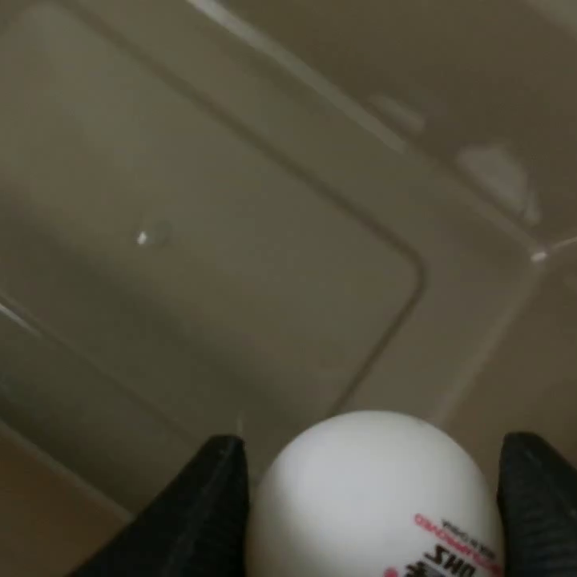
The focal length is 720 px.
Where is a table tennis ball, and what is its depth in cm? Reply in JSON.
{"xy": [373, 507], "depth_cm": 9.9}
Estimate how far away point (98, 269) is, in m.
0.253
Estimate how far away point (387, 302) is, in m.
0.264
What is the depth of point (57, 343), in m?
0.246
